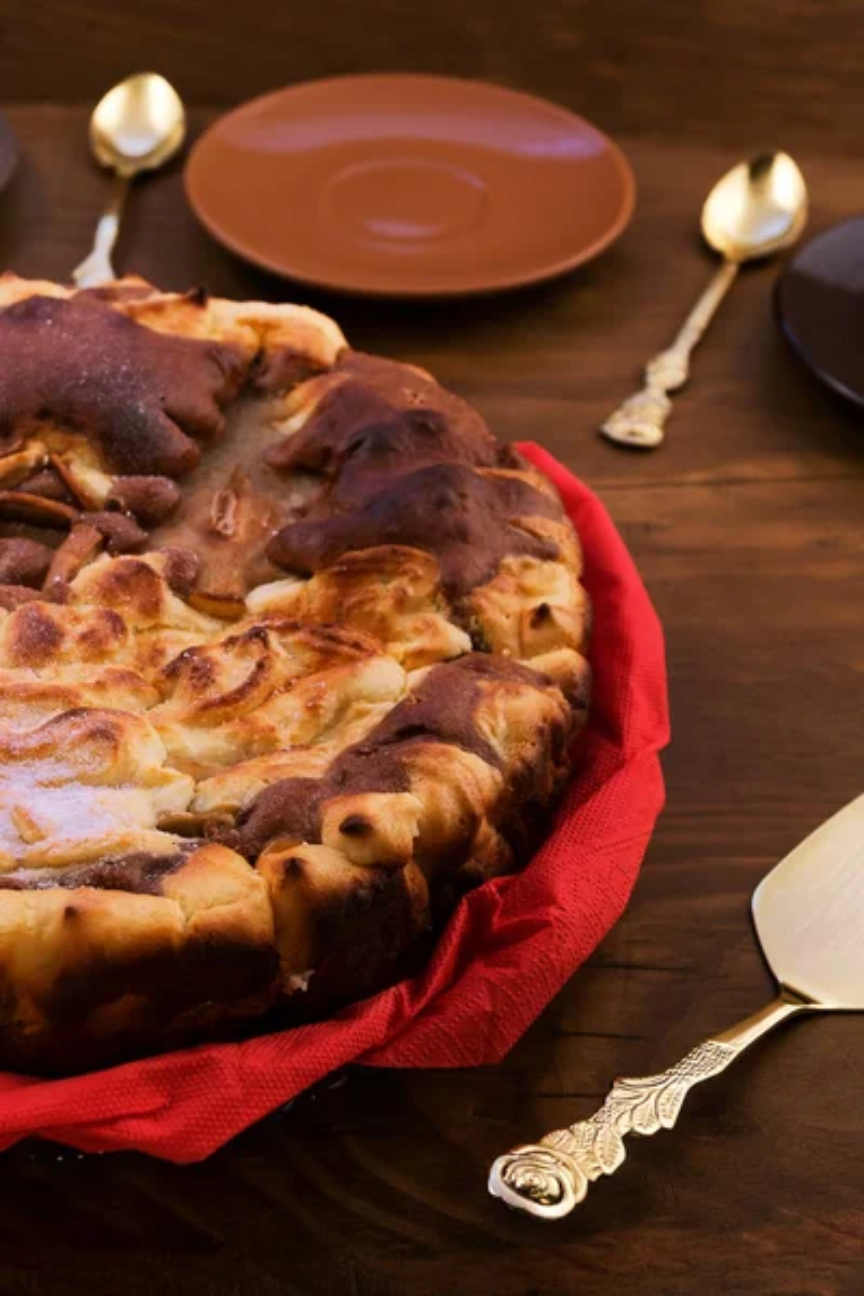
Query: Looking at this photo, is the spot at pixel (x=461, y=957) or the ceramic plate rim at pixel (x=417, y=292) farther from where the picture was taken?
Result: the ceramic plate rim at pixel (x=417, y=292)
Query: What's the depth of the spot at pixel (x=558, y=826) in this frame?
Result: 568 millimetres
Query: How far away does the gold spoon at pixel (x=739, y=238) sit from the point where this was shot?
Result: 812 millimetres
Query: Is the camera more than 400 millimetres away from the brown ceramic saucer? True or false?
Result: true
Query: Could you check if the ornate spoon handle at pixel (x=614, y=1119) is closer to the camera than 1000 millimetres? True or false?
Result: true
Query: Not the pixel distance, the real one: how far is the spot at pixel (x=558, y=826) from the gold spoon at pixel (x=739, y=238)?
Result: 313 millimetres
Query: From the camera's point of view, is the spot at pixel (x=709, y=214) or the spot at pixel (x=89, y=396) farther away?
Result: the spot at pixel (x=709, y=214)
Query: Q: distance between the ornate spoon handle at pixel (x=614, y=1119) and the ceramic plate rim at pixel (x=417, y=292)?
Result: 312 millimetres
